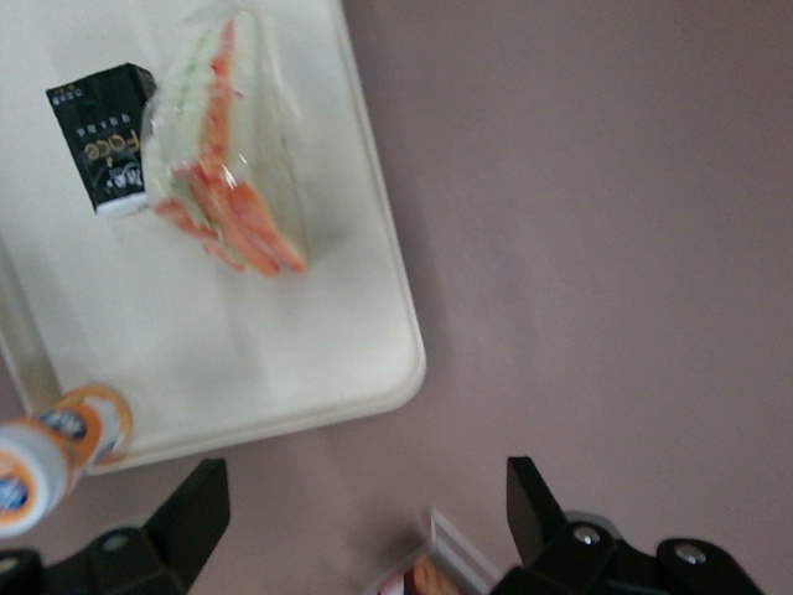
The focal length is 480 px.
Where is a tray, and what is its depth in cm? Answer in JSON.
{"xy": [221, 358], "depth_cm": 31.7}
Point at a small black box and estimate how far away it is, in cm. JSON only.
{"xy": [97, 108], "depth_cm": 26.5}
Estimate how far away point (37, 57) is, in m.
0.287
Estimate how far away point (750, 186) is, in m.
0.300
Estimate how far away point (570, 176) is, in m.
0.299
